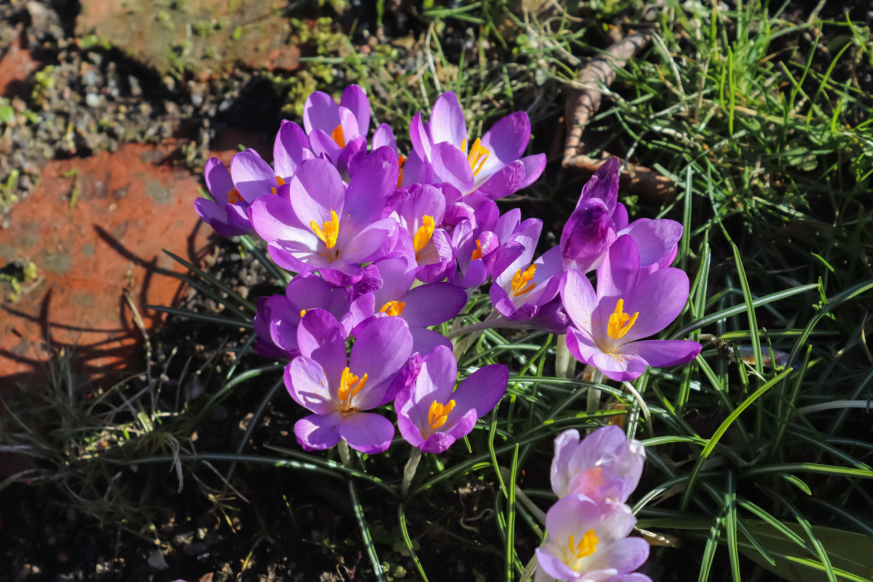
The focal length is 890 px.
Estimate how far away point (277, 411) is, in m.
0.434
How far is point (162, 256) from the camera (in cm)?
48.4
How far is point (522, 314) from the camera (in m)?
0.314
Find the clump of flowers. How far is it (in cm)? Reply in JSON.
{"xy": [425, 277], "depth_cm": 32.2}
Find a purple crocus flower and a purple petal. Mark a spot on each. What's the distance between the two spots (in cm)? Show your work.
Purple crocus flower: at (329, 217), depth ~ 33.7 cm
Purple petal: at (663, 351), depth ~ 31.3 cm
Offset in the image plane ~ 13.0 cm
Depth offset = 33.7 - 31.3 = 2.4 cm
Total distance = sqrt(offset in the image plane**2 + depth offset**2) = sqrt(13.0**2 + 2.4**2) = 13.2 cm
